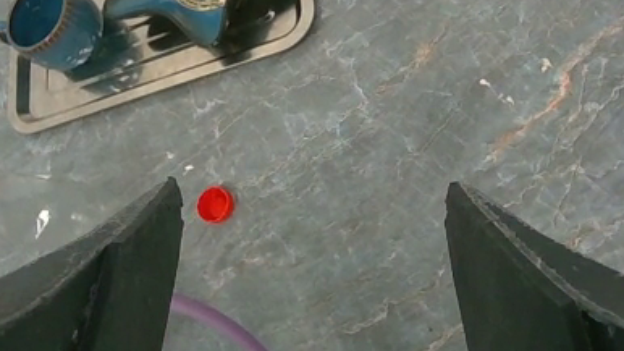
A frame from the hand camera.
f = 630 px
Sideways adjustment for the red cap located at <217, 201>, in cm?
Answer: 8.5 centimeters to the left.
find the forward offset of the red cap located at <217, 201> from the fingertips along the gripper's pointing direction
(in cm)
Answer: Around 21.1 centimeters.
